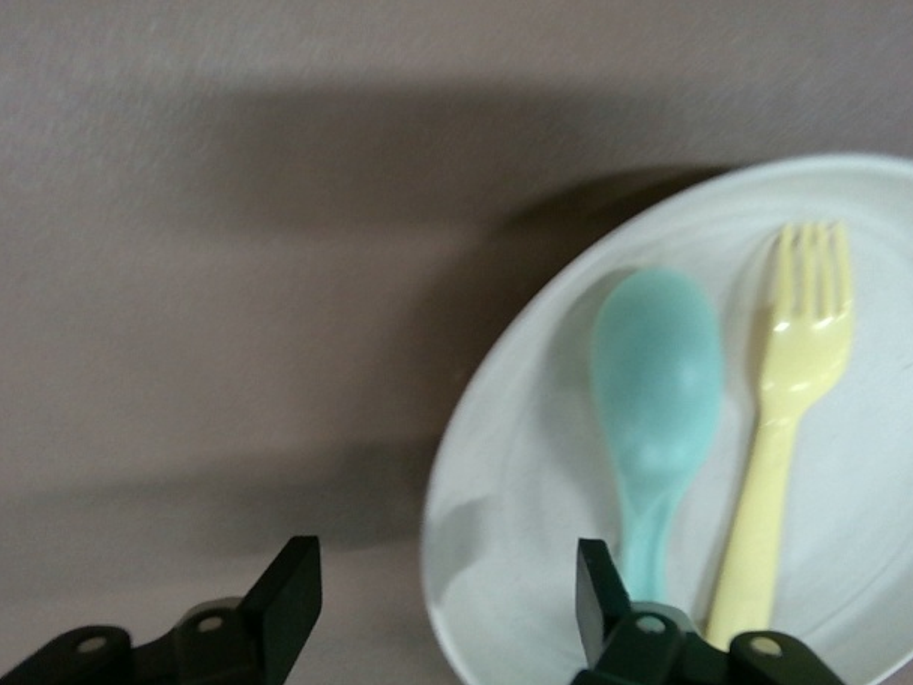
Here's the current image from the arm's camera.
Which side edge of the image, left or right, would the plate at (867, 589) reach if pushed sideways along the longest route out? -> left
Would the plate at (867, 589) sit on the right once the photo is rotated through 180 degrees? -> no
